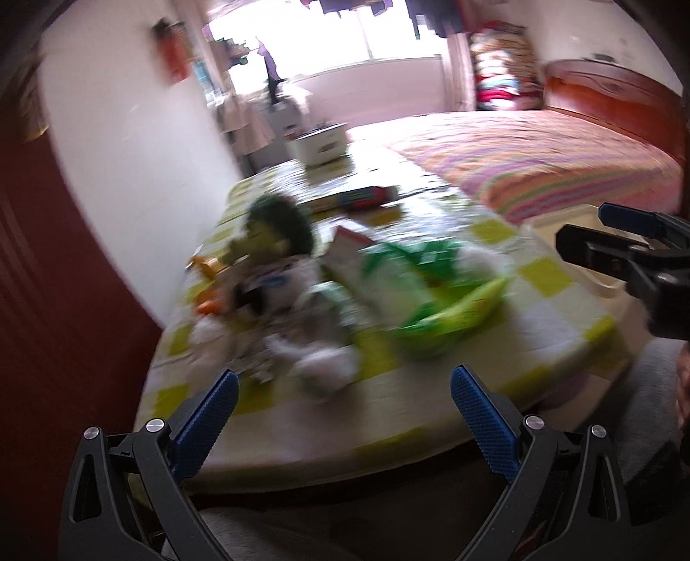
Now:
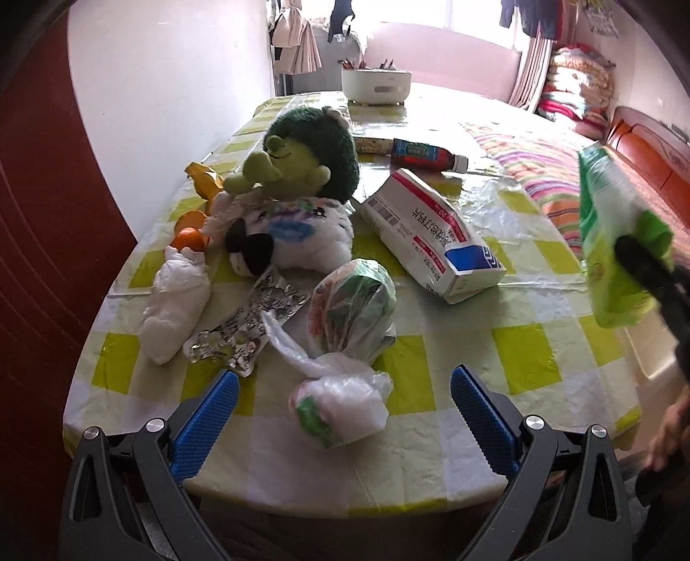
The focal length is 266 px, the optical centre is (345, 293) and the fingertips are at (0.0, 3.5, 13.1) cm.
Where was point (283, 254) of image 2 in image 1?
[273, 297]
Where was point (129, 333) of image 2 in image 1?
[177, 385]
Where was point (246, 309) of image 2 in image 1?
[259, 341]
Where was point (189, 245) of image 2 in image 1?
[210, 312]
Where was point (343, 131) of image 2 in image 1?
[292, 209]
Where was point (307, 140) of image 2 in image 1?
[268, 222]
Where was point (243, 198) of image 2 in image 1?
[237, 268]
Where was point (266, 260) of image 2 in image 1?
[263, 304]
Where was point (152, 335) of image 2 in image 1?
[197, 375]
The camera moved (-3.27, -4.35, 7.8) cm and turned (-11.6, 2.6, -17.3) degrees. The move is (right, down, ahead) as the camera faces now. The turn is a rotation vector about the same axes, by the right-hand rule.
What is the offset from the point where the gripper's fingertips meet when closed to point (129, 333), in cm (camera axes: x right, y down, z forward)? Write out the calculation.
In image 1: (177, 385)
Lens distortion: noticeable, but triangulation still works here
Corrected for the turn = (177, 385) rotated by (11.6, -2.6, 17.3) degrees = (153, 276)
Disparity in y = 276 - 333 = -57 px
Pixels from centre = 276 - 293 = -17 px
Depth = (focal length * move down - pixels from centre * move ahead) / disparity = (266 * (-4.35) - (-17) * 7.8) / (-57) = (-1157.1 - (-132.6)) / (-57) = -1024.5 / (-57) = 18.0 cm
Right of the camera: about -19.6 cm
Down from the camera: about 3.6 cm
From the fingertips = (right, down, depth) - fingertips = (-19.6, 3.6, 18.0) - (0.0, 3.5, 13.1) = (-19.6, 0.1, 4.9) cm
Between the fingers? no
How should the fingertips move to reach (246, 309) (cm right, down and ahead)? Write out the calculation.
In image 1: (259, 341)
Lens distortion: small
Corrected for the turn = (259, 341) rotated by (11.6, -2.6, 17.3) degrees = (244, 258)
Disparity in y = 258 - 309 = -51 px
Pixels from centre = 258 - 293 = -35 px
Depth = (focal length * move down - pixels from centre * move ahead) / disparity = (266 * (-4.35) - (-35) * 7.8) / (-51) = (-1157.1 - (-273)) / (-51) = -884.1 / (-51) = 17.3 cm
Right of the camera: about -6.8 cm
Down from the camera: about 1.1 cm
From the fingertips = (right, down, depth) - fingertips = (-6.8, 1.1, 17.3) - (0.0, 3.5, 13.1) = (-6.8, -2.4, 4.2) cm
Between the fingers? no
